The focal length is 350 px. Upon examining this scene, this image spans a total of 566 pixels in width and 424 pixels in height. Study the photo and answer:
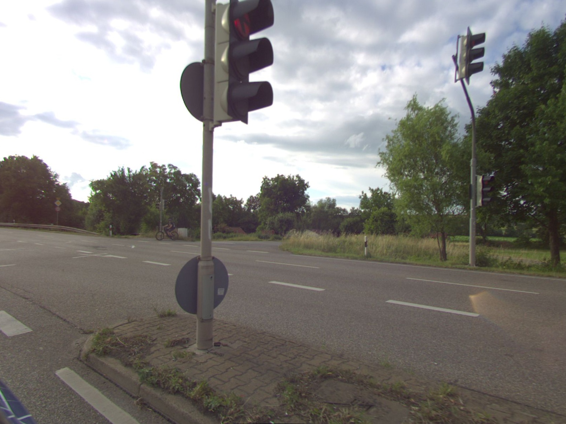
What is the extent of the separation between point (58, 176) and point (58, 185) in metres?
1.57

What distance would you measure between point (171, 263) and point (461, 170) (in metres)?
13.7

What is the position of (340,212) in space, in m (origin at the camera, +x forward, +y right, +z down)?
(77.62, 12.56, 0.07)

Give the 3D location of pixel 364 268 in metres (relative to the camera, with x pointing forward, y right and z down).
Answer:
(12.42, 2.86, 1.91)

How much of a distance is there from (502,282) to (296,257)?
8.57 m

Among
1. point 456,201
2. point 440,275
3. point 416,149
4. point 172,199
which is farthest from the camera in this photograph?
point 172,199

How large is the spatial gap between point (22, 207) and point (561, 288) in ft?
225

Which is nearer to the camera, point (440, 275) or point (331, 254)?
point (440, 275)

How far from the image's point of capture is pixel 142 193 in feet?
118

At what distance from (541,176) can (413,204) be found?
5.52 m

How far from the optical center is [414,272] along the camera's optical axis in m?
11.4

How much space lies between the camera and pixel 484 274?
37.1 feet

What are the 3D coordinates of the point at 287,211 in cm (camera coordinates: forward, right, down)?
(6869, 76, -15)

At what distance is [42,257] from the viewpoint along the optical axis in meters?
13.5

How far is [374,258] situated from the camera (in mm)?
15792

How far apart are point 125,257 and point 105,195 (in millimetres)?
25867

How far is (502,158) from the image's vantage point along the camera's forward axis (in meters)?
18.3

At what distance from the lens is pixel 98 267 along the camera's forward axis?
420 inches

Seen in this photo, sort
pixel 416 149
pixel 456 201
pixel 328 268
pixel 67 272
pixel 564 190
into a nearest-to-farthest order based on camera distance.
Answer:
pixel 67 272, pixel 328 268, pixel 564 190, pixel 456 201, pixel 416 149

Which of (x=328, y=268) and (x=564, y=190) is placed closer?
(x=328, y=268)

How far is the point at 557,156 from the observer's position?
1414 cm

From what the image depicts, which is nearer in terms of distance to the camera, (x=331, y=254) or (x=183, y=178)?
(x=331, y=254)

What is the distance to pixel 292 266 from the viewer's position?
1223 centimetres
